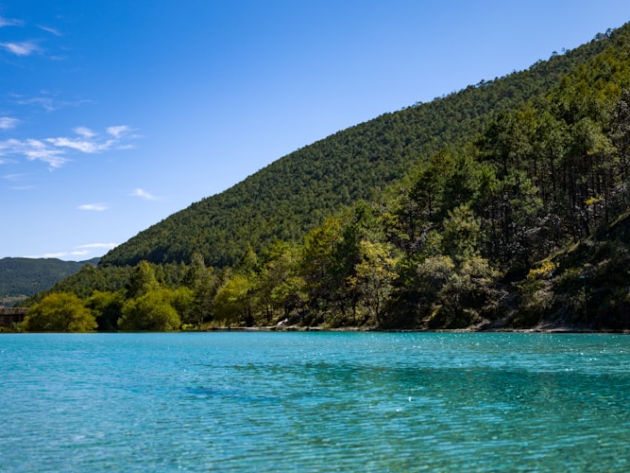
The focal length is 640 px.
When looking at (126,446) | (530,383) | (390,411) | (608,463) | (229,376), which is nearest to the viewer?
(608,463)

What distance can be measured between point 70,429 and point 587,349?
44180 mm

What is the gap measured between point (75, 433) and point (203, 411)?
17.5ft

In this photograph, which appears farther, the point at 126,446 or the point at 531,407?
the point at 531,407

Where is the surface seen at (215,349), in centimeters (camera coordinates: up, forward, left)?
(-1245, 7113, 1085)

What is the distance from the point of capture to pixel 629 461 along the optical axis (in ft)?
50.8

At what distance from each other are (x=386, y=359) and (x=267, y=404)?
24.9m

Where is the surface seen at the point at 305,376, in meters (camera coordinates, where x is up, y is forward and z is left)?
(-8.47, 38.93, 0.55)

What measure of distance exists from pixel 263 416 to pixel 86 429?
20.0ft

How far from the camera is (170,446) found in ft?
62.0

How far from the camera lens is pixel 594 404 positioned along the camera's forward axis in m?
24.8

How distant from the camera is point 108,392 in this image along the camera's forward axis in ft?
109

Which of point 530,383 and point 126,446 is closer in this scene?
point 126,446

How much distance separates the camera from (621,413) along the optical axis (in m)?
22.4

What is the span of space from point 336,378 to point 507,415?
15.4 metres

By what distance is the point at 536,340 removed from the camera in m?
68.4

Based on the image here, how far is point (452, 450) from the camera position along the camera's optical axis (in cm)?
1718

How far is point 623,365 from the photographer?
39.1 metres

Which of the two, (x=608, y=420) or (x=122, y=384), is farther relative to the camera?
(x=122, y=384)

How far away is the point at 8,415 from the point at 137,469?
1192 cm

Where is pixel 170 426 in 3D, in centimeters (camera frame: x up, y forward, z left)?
(-654, 2230, 497)

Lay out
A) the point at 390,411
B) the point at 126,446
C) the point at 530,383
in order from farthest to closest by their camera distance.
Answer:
the point at 530,383 → the point at 390,411 → the point at 126,446

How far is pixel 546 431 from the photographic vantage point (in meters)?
19.6
